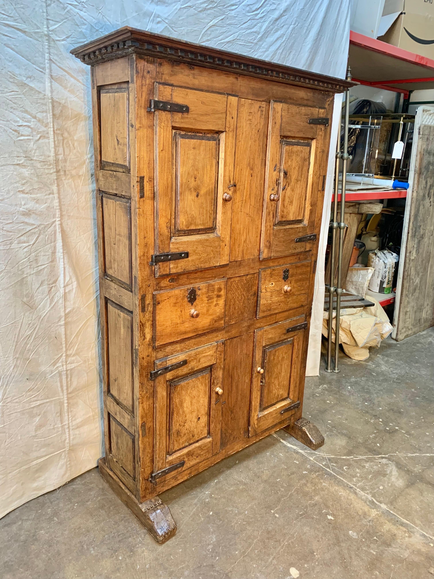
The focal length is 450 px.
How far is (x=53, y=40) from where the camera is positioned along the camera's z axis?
4.86 ft

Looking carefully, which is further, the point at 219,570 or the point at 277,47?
the point at 277,47

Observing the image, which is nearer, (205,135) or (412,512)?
(205,135)

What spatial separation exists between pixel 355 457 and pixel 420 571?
59 centimetres

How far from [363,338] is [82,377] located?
1.91m

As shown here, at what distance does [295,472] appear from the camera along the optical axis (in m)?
1.99

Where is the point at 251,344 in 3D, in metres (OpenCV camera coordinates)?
(0.14, 0.23, 1.86)

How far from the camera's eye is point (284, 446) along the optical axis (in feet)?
7.09

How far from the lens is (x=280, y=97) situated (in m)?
1.63

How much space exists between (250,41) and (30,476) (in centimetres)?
204

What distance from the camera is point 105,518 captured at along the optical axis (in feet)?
5.58

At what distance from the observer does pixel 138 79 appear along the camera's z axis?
4.09 ft

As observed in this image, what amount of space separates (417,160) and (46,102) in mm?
2566

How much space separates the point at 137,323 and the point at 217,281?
0.34 metres

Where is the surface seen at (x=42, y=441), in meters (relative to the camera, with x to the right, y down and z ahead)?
(-0.69, 0.60, 1.76)

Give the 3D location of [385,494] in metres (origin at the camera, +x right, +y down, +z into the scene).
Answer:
(0.72, 0.87, 1.89)

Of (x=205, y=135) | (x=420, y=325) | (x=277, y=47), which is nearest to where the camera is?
(x=205, y=135)

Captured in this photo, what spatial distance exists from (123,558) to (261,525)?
0.52 m

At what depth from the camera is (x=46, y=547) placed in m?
1.57

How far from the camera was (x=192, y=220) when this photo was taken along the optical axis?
148cm

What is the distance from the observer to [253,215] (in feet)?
5.52

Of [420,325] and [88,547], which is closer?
[88,547]

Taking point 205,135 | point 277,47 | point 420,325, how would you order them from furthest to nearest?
point 420,325 > point 277,47 > point 205,135
